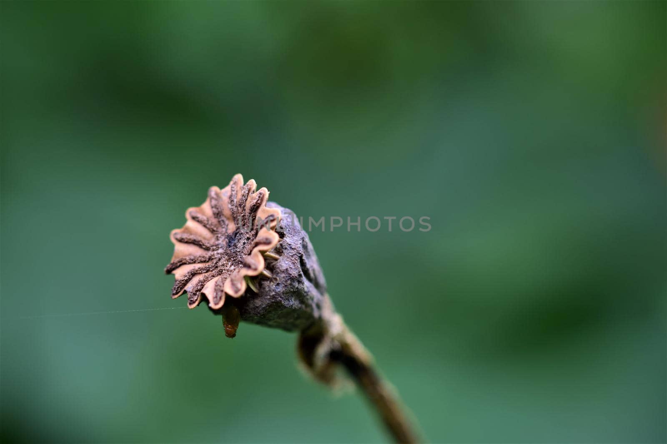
sensor-to-dried poppy seed capsule distance: 6.9 cm
the surface at (x=214, y=226) distance from lens: 7.1 cm
estimated depth of the surface at (x=259, y=205): 6.6 cm
Euclidean the dried poppy seed capsule at (x=223, y=244)–the surface at (x=259, y=205): 0.7 cm
real distance the surface at (x=226, y=219) to the surface at (x=214, y=226): 0.2 cm
